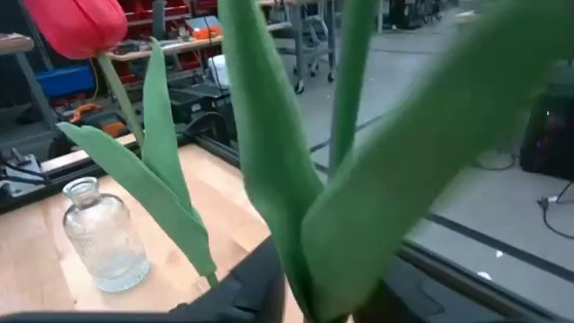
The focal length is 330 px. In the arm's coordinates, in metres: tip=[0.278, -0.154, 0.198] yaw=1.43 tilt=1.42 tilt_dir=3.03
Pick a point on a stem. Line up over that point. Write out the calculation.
Stem: pixel (115, 83)
Where the gripper would land: below the image
Offset right in the image ≈ -0.083 m
Offset up in the image ≈ 0.070 m
Image right, in the arm's axes = (cos(yaw), sin(yaw)) = (cos(1.43), sin(1.43)) = (0.140, 0.990)
Image up, in the arm's axes = (-sin(yaw), cos(yaw)) = (-0.990, 0.140)
Move = offset right × image right + offset up × image up = -0.083 × (0.140, 0.990) + 0.070 × (-0.990, 0.140) = (-0.081, -0.072) m
New position = tip + move = (0.278, -0.154) + (-0.081, -0.072) = (0.197, -0.226) m
Distance to move = √((-0.081)² + (-0.072)²) = 0.108 m
Already lined up (within 0.02 m)? 0.108 ≥ 0.02, so no
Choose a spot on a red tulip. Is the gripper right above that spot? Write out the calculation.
Red tulip: pixel (81, 25)
Where the gripper would land: below the image
Offset right in the image ≈ -0.085 m
Offset up in the image ≈ 0.065 m
Image right, in the arm's axes = (cos(yaw), sin(yaw)) = (cos(1.43), sin(1.43)) = (0.140, 0.990)
Image up, in the arm's axes = (-sin(yaw), cos(yaw)) = (-0.990, 0.140)
Move = offset right × image right + offset up × image up = -0.085 × (0.140, 0.990) + 0.065 × (-0.990, 0.140) = (-0.076, -0.075) m
New position = tip + move = (0.278, -0.154) + (-0.076, -0.075) = (0.202, -0.229) m
Distance to move = √((-0.076)² + (-0.075)²) = 0.107 m
Lined up (within 0.02 m)? 0.107 ≥ 0.02, so no
